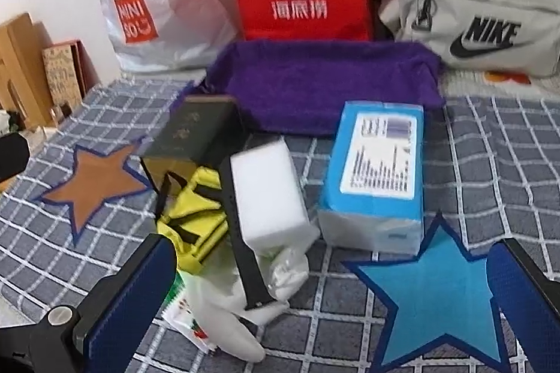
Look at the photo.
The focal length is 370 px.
Given the white sponge block at pixel [271, 210] and the blue tissue pack, the object that is smaller in reality is the white sponge block.
In image terms, the vertical direction the white sponge block at pixel [271, 210] must move to reach the grey Nike bag at pixel [488, 15] is up.
Which way the blue tissue pack moves to reach the grey Nike bag at pixel [488, 15], left or right in the image: right.
direction to move the white sponge block at pixel [271, 210] to reach the grey Nike bag at pixel [488, 15], left or right: right
The blue tissue pack is the target; the vertical direction the grey Nike bag at pixel [488, 15] needs to travel in the image is down.
